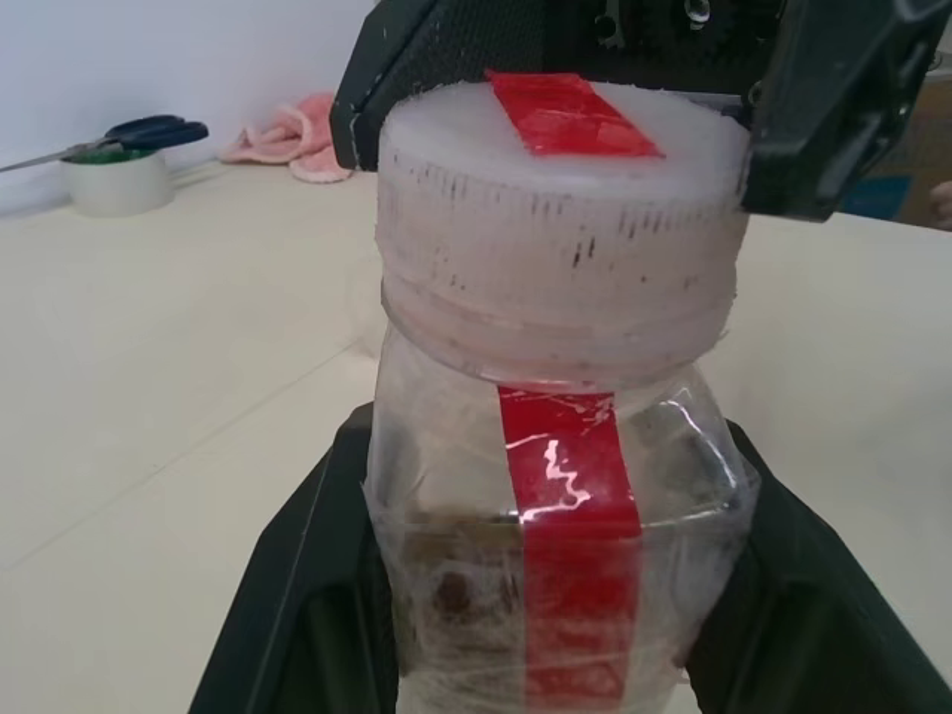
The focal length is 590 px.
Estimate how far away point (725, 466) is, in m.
0.061
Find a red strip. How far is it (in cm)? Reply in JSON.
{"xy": [563, 446], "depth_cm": 5.8}
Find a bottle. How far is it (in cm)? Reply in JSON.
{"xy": [563, 494], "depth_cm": 5.7}
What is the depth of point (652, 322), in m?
0.056
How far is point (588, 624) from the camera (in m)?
0.061
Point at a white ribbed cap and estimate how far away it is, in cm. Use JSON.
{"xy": [537, 268], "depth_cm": 5.4}
